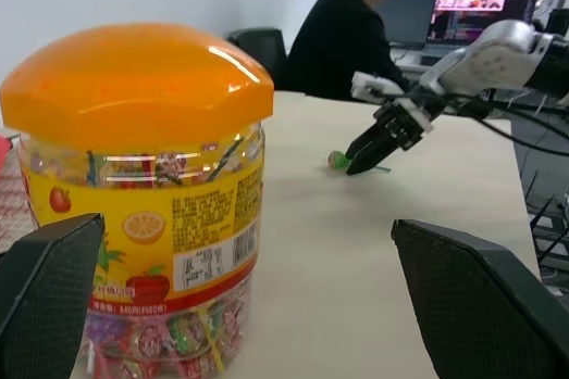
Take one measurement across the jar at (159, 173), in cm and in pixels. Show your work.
Physical size ≈ 21.1 cm
Endpoints: (115, 26), (219, 373)
Size in pixels = √((219 − 115)² + (373 − 26)²) = 362 px
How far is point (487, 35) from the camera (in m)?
0.445
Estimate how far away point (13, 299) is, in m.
0.061
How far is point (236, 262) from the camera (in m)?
0.226
